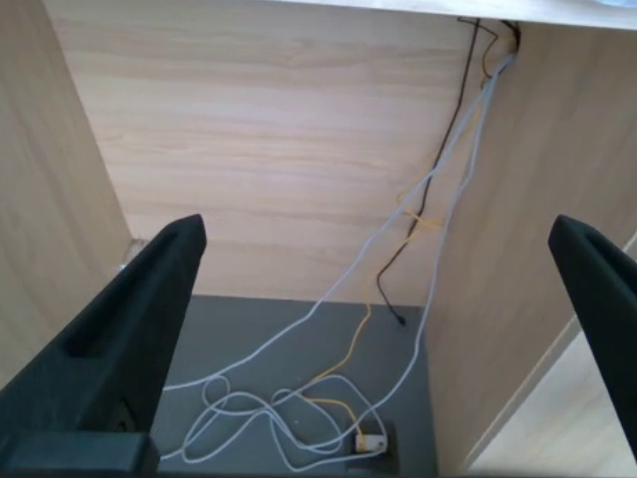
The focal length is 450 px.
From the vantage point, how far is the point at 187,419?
102.4 cm

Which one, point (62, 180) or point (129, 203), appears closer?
point (62, 180)

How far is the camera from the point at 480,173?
807 millimetres

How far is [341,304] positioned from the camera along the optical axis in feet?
3.94

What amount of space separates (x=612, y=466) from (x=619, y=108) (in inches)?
23.65

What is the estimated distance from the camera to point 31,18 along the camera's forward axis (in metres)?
0.73

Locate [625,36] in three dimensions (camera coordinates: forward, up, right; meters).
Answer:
(0.433, 0.193, 0.292)

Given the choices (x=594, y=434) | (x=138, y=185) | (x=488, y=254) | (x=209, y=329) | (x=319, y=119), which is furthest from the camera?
(x=209, y=329)

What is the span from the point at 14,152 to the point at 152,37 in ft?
0.89

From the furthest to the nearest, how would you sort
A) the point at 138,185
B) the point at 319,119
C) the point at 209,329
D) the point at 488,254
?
the point at 209,329 → the point at 138,185 → the point at 319,119 → the point at 488,254

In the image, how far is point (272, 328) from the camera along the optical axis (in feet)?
3.81

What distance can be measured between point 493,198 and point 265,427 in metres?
0.67

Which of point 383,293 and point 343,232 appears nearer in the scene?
point 343,232

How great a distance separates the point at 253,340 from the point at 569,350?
0.79 meters

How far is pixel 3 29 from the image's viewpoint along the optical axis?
684 millimetres

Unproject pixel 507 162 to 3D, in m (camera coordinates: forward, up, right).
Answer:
(0.688, 0.114, 0.284)

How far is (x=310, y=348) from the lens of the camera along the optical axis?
3.694ft

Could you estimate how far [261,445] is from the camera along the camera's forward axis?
0.99 meters

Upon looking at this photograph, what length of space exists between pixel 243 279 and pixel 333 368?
1.028ft

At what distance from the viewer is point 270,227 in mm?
1049

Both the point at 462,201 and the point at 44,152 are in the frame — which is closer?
the point at 44,152

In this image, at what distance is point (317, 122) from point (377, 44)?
174 millimetres

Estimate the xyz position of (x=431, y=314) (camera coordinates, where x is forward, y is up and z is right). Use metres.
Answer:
(1.084, -0.179, 0.268)
